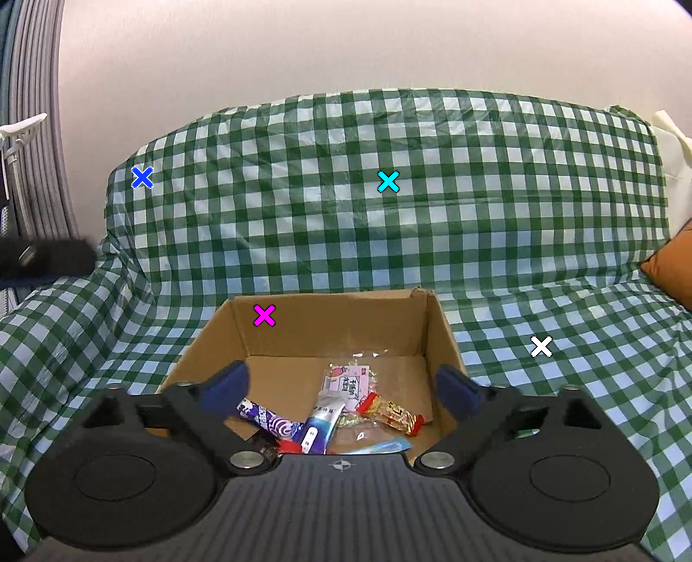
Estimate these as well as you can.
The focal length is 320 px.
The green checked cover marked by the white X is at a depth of 46 cm.
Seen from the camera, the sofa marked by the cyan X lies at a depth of 60 cm.
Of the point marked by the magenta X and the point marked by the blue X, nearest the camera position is the point marked by the magenta X.
